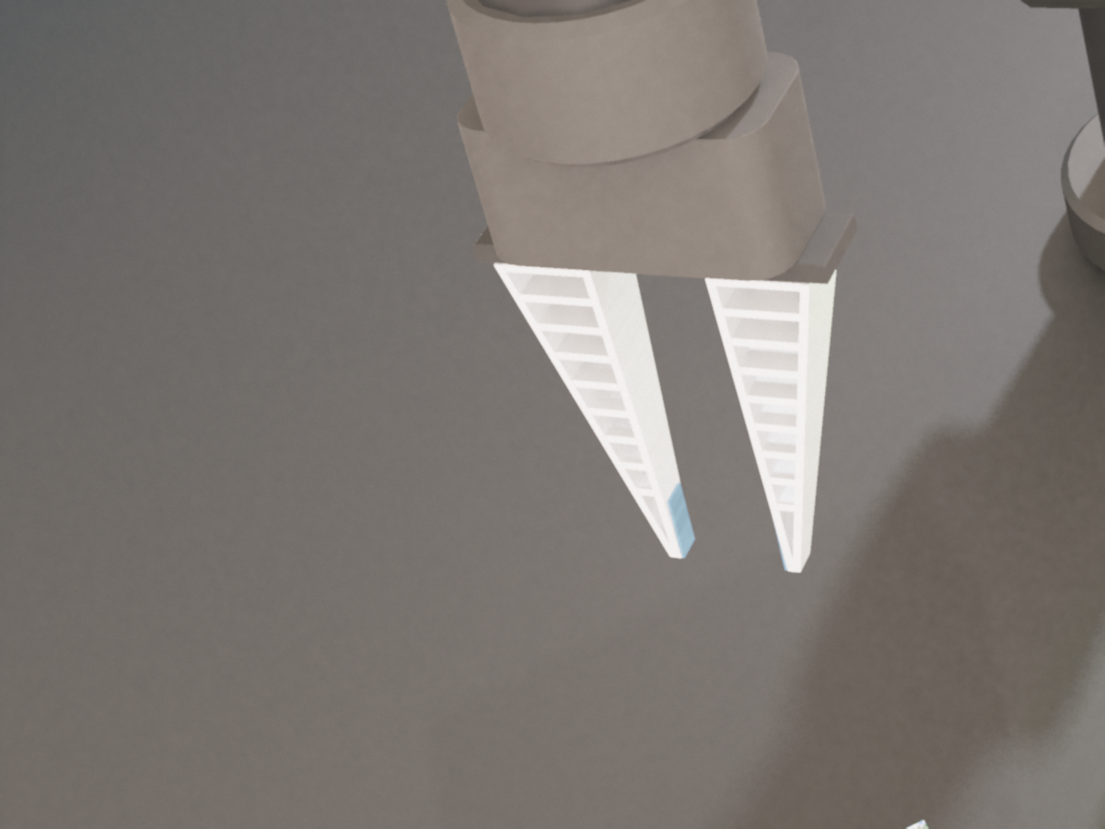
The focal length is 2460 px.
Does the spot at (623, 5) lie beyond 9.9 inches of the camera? yes
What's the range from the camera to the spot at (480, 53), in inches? 23.0
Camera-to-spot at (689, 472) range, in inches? 44.3
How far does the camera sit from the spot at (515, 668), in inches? 42.5
